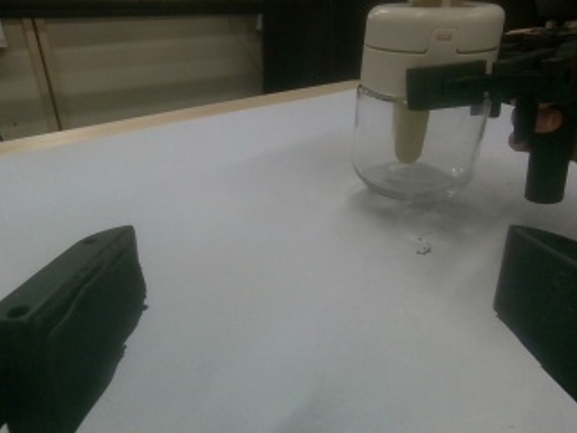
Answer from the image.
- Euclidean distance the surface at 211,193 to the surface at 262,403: 17.8 centimetres
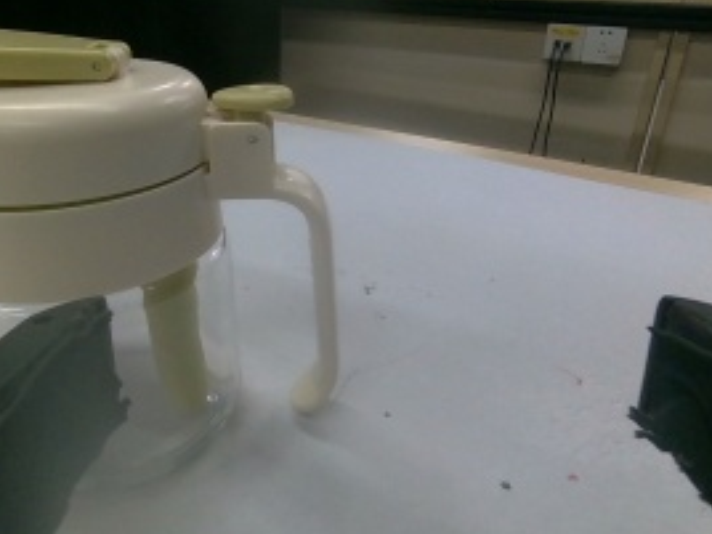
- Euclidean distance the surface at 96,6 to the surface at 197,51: 23.4 centimetres
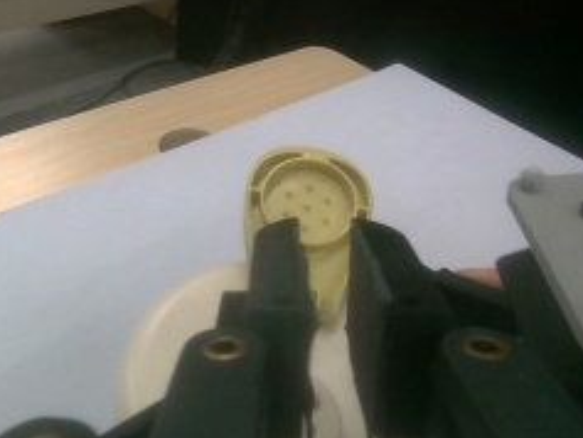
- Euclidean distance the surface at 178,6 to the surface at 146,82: 27.4 centimetres
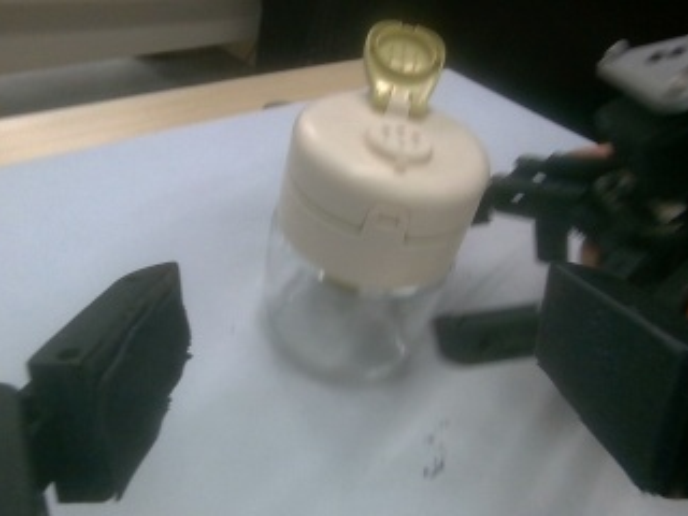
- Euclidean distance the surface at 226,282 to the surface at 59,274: 8.8 centimetres
